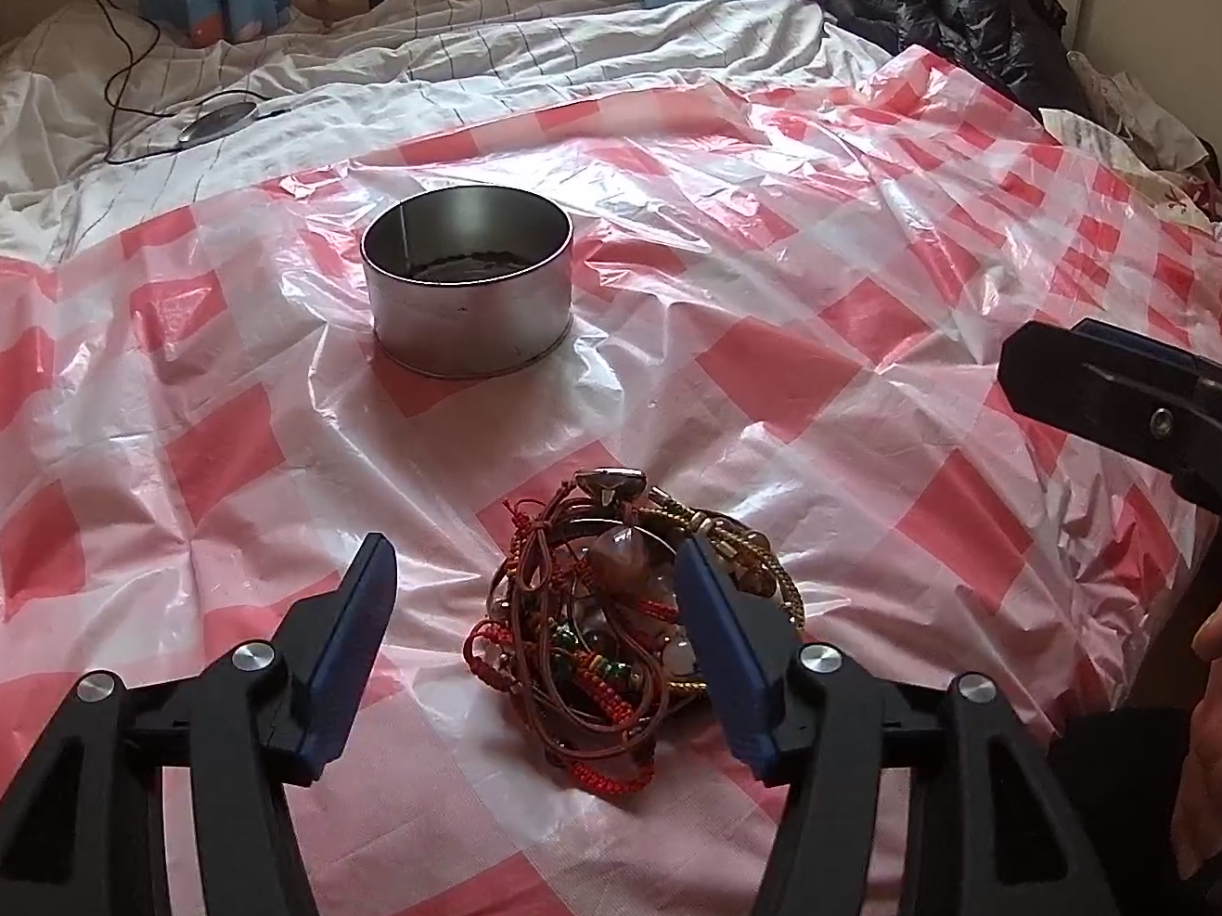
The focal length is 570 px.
Q1. How wide is the metal tin at x=496, y=238 from the gripper's point of view (inches)?
A1. 3.5

Q2. distance camera the red-and-white checked plastic sheet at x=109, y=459
Give it in inches.
A2. 8.0

Q3. At what distance from the camera does the white duvet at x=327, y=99 appear (inches)?
A3. 21.4

Q4. Say how far the metal tin at x=496, y=238 is from the white duvet at x=327, y=99. Give it in inches.
A4. 16.0

